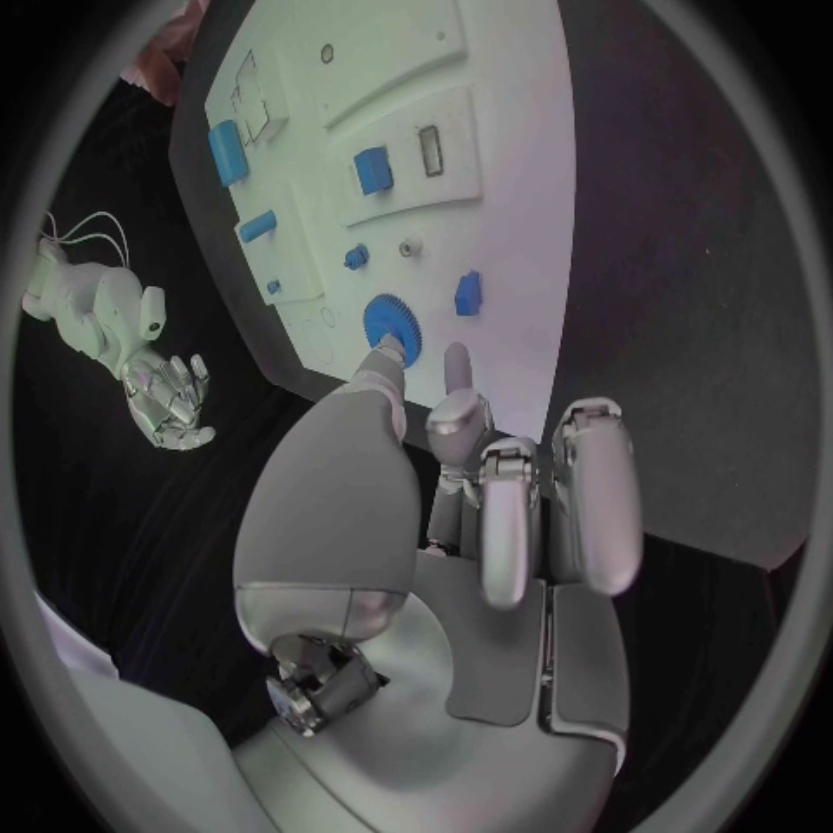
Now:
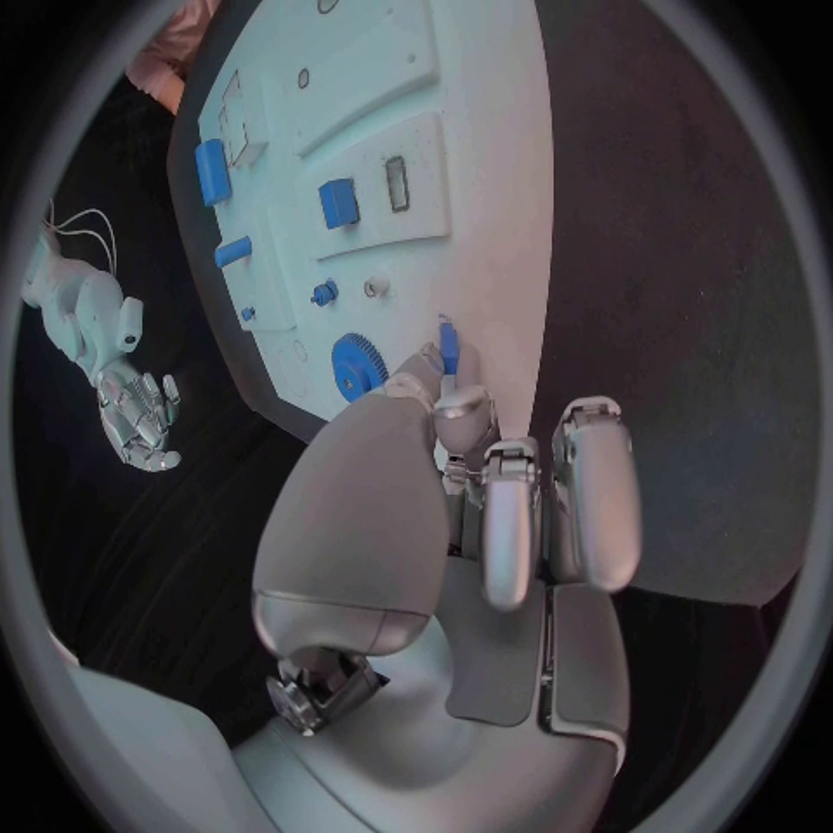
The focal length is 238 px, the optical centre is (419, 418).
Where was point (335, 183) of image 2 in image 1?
[367, 152]
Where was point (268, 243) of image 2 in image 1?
[293, 215]
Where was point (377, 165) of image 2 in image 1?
[410, 134]
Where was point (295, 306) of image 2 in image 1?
[323, 273]
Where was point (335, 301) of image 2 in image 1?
[367, 264]
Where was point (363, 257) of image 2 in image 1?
[396, 221]
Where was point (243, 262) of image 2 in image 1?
[267, 237]
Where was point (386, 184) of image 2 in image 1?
[420, 152]
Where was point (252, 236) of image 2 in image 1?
[276, 210]
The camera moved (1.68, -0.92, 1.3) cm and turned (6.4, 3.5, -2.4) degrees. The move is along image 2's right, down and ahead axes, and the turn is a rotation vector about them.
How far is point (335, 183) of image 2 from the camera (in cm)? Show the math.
In image 1: (367, 152)
Lens distortion: too large to triangulate
Estimated depth ~ 10.5 cm
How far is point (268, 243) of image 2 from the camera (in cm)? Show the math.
In image 1: (293, 215)
Lens distortion: too large to triangulate
Estimated depth ~ 17.3 cm
